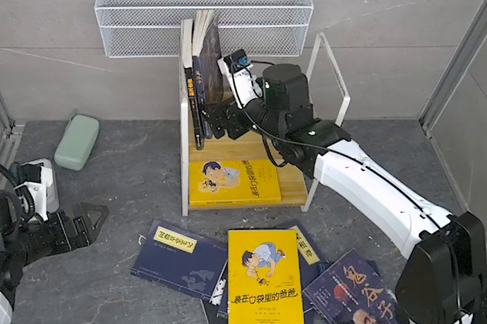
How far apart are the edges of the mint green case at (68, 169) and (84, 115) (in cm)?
17.8
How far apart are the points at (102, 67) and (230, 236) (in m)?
0.545
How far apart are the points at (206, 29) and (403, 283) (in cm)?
53.0
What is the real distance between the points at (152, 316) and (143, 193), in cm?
30.7
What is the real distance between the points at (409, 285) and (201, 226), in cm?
54.8
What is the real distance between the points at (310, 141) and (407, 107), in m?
0.761
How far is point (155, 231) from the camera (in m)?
0.978
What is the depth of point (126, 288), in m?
0.924
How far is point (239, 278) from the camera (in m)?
0.900
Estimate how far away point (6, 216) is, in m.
0.607
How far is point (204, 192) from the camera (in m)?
1.027
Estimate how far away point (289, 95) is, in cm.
64.6
